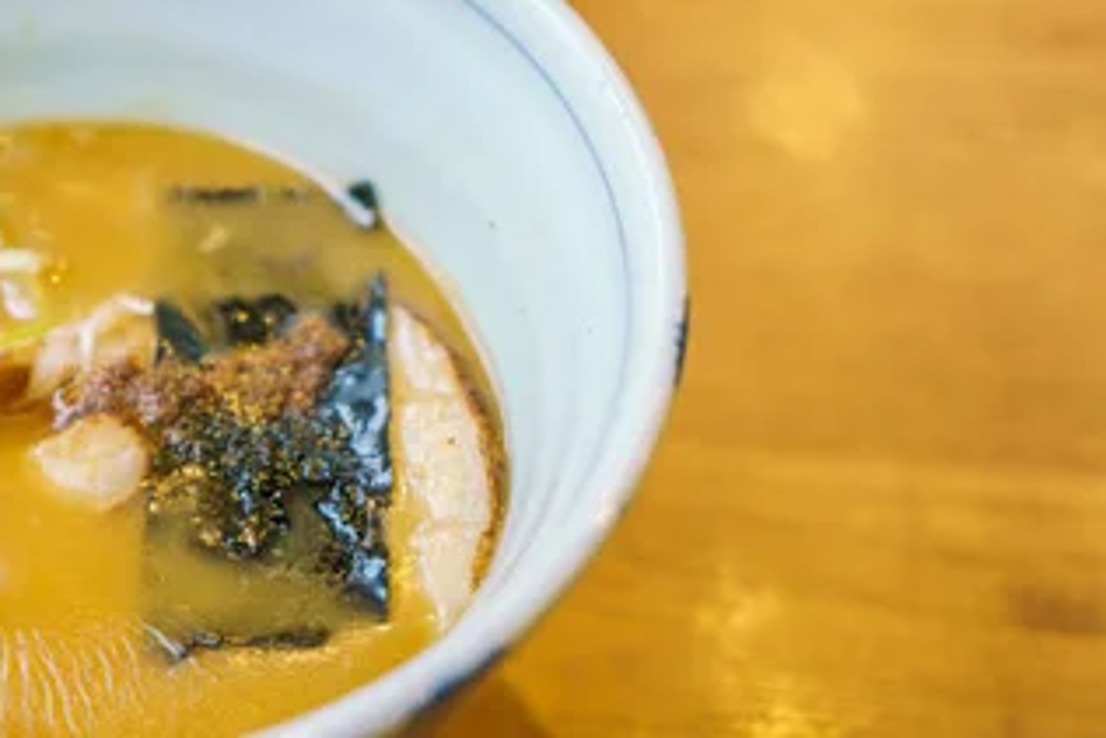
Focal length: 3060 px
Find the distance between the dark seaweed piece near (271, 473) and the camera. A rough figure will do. 14 inches.
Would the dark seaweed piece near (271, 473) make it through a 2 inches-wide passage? Yes.
